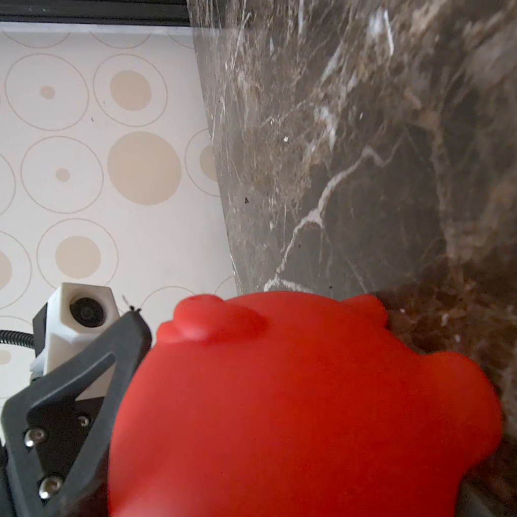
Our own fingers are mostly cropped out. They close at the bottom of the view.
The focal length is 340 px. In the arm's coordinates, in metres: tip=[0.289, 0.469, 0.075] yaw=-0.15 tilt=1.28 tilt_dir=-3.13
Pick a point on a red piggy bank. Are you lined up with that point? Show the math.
Red piggy bank: at (300, 439)
Going straight down, the gripper lands at: (455, 441)
Offset right in the image ≈ 0.003 m
Offset up in the image ≈ 0.027 m
Image right, in the arm's axes = (cos(yaw), sin(yaw)) = (cos(-0.15), sin(-0.15)) = (0.989, -0.149)
Image up, in the arm's axes = (-sin(yaw), cos(yaw)) = (0.149, 0.989)
Move = offset right · image right + offset up · image up = 0.003 · (0.989, -0.149) + 0.027 · (0.149, 0.989) = (0.007, 0.026) m
Target = tip + move = (0.289, 0.469) + (0.007, 0.026) = (0.296, 0.495) m
Length of the move = √(0.007² + 0.026²) = 0.027 m
Lined up (within 0.02 m)? 0.027 ≥ 0.02, so no
